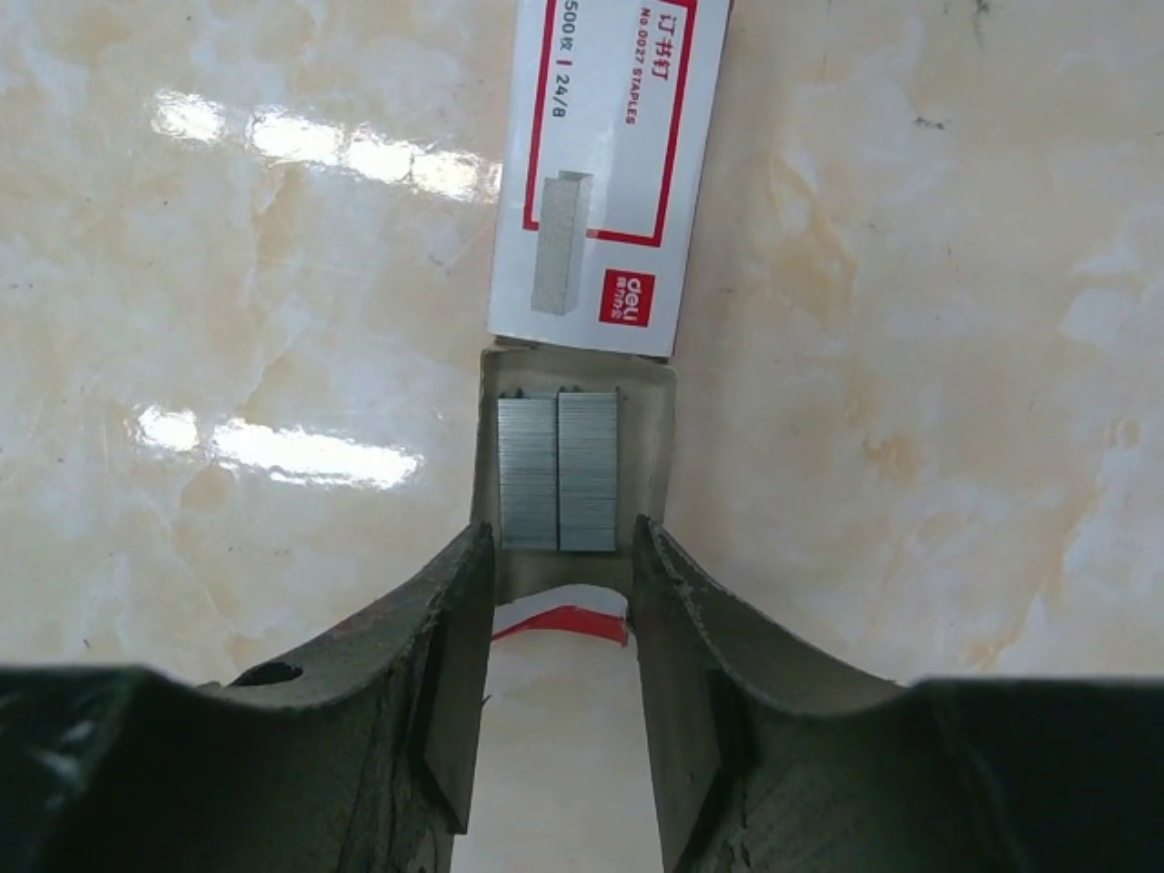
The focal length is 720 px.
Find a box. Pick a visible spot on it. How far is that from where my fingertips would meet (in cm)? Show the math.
Where the fingertips would meet: pixel (564, 539), depth ~ 14.9 cm
Box: pixel (612, 91), depth ~ 12.6 cm
Forward = object depth - fingertip depth = 12.6 - 14.9 = -2.3 cm
Right of the fingertips ~ 0.9 cm
Down from the fingertips ~ -8.3 cm
Distance = sqrt(forward**2 + right**2 + down**2) = sqrt((-2.3)**2 + 0.9**2 + (-8.3)**2) = 8.7 cm
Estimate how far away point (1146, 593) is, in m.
0.18
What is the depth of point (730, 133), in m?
0.15
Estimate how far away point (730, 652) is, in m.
0.08
